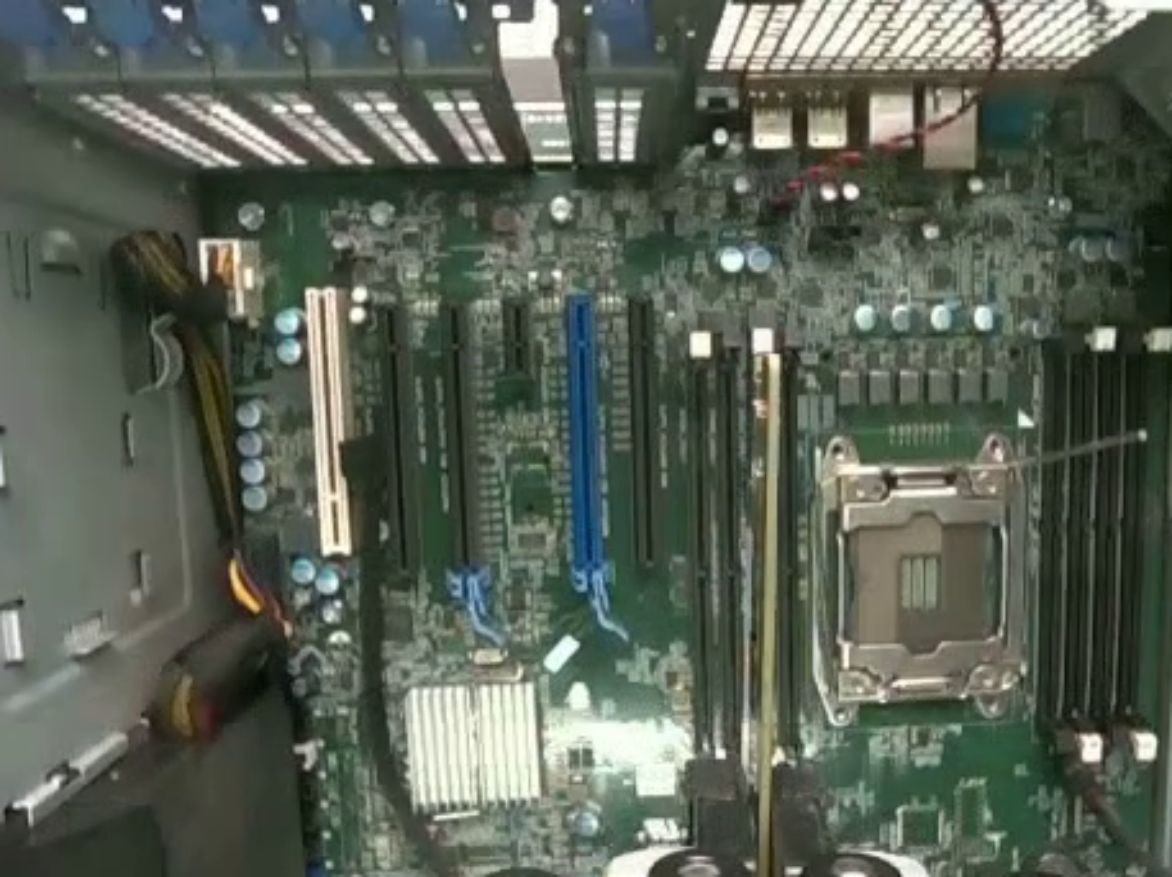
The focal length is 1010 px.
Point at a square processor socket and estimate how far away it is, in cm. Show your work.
Location: (919, 542)
Opposite edges: (917, 466), (921, 699)
Apparent size = sqrt((921 - 917)**2 + (699 - 466)**2) = 233 px
Actual size ~ 8.5 cm
Depth = focal length * actual size / apparent size = 1010 * 8.5 / 233 = 36.8 cm
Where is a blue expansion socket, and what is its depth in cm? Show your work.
Location: (588, 573)
Opposite edges: (568, 298), (601, 628)
Apparent size = sqrt((601 - 568)**2 + (628 - 298)**2) = 332 px
Actual size ~ 11.0 cm
Depth = focal length * actual size / apparent size = 1010 * 11.0 / 332 = 33.5 cm
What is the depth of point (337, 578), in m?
0.34
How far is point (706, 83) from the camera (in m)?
0.31
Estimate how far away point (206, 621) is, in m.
0.32
